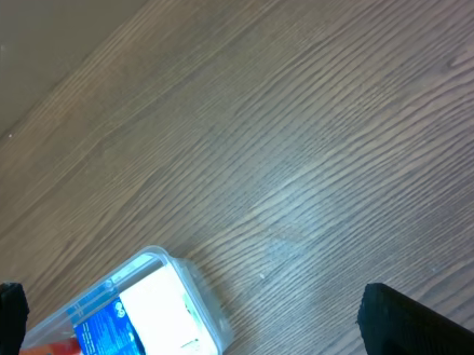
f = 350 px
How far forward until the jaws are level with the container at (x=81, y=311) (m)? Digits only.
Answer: 0.245
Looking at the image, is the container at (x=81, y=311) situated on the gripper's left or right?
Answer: left
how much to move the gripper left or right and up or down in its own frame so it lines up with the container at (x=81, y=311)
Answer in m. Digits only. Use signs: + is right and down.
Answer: (-0.131, 0.257)
